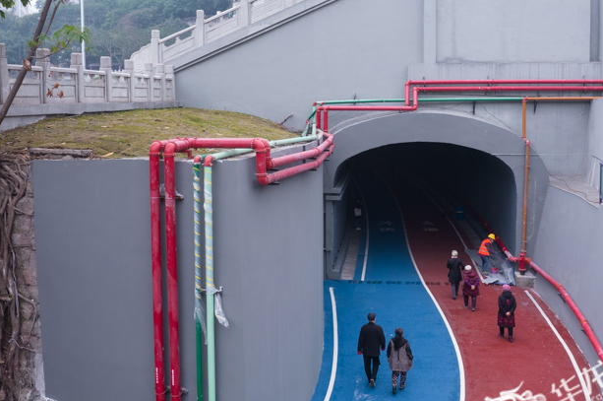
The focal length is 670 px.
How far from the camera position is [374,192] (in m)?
36.6

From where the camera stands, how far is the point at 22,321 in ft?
37.9

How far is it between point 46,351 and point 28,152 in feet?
11.3

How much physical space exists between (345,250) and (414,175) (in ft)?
56.2

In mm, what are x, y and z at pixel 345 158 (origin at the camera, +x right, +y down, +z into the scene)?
(1487, -1417, 22516)

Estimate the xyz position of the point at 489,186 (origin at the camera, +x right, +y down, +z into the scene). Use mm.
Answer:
(7499, -548, 26740)

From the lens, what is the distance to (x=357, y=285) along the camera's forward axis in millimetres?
21612

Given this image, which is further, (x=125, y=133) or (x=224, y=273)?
(x=125, y=133)

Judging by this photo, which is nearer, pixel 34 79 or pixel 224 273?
pixel 224 273

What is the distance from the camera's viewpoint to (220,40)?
24287 mm

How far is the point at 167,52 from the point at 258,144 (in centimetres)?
1547

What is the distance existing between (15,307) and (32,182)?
2130 mm

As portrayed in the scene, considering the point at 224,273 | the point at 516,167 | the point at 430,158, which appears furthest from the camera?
the point at 430,158

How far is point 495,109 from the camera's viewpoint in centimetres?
2360

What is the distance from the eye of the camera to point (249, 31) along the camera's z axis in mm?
24276

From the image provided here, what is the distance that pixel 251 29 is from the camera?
79.6 ft

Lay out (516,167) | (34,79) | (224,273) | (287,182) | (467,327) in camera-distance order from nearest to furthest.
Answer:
(224,273), (287,182), (34,79), (467,327), (516,167)

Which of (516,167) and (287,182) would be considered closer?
(287,182)

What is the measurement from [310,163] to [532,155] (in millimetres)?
12125

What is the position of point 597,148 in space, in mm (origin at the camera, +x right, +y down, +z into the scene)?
(9756, -1716, 22045)

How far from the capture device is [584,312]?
1652cm

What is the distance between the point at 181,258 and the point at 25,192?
124 inches

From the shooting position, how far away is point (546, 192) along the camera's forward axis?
22.4 metres
